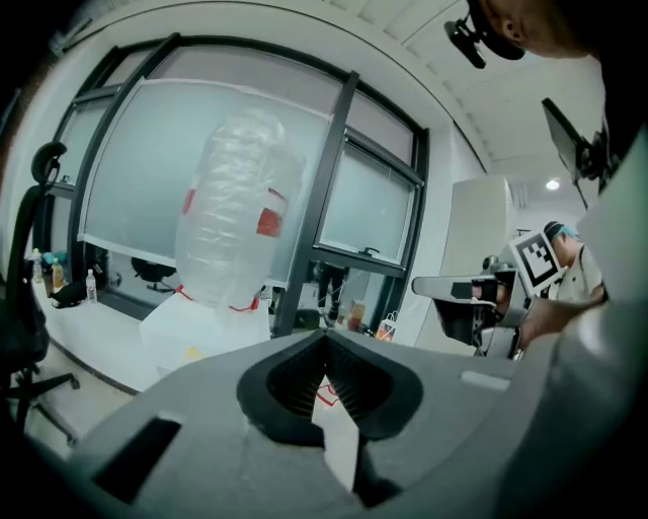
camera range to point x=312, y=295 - 119 centimetres
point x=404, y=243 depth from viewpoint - 124 centimetres
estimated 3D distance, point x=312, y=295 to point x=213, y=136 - 112 centimetres
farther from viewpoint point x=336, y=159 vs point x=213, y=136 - Point x=336, y=159
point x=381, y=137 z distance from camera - 108 centimetres
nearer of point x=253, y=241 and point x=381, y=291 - Point x=253, y=241
